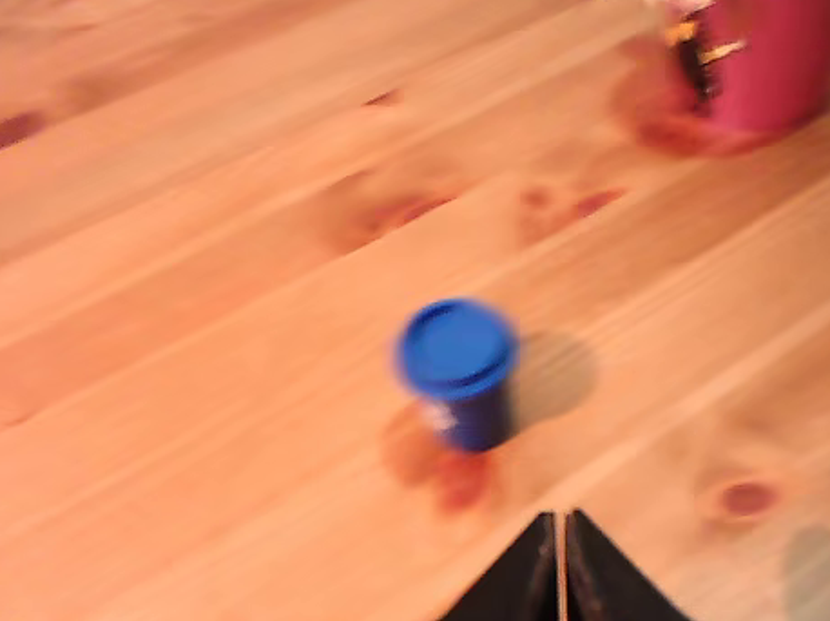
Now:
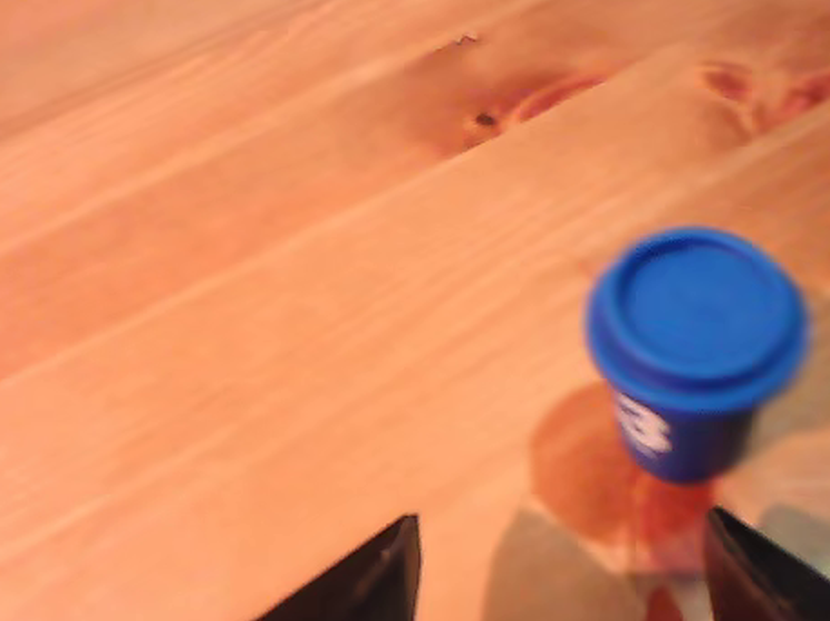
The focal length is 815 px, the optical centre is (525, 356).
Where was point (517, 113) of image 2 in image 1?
[393, 222]
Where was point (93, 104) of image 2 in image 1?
[98, 224]
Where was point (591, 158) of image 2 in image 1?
[439, 252]
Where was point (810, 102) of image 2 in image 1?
[587, 211]
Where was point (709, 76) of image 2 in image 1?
[523, 195]
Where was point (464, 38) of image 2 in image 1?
[361, 170]
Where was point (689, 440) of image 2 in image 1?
[458, 419]
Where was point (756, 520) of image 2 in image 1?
[512, 471]
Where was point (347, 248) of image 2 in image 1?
[271, 317]
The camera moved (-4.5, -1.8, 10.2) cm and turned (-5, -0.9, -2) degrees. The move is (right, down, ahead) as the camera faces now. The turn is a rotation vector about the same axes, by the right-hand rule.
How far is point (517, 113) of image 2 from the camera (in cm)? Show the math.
Match in image 1: (393, 222)
Lens distortion: small
Corrected for the turn = (393, 222) rotated by (5, 0.9, 2) degrees = (410, 144)
Shift in x = 410 − 517 = -107 px
Pixels from centre = 410 − 525 = -115 px
Depth = (focal length × move right − pixels from centre × move ahead) / shift = (815 × (-4.5) − (-115) × 10.2) / (-107) = (-3667.5 − (-1173)) / (-107) = -2494.5 / (-107) = 23.3 cm
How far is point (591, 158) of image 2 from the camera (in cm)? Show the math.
Match in image 1: (439, 252)
Lens distortion: small
Corrected for the turn = (439, 252) rotated by (5, 0.9, 2) degrees = (456, 176)
Shift in x = 456 − 591 = -135 px
Pixels from centre = 456 − 525 = -69 px
Depth = (focal length × move right − pixels from centre × move ahead) / shift = (815 × (-4.5) − (-69) × 10.2) / (-135) = (-3667.5 − (-703.8)) / (-135) = -2963.7 / (-135) = 22.0 cm
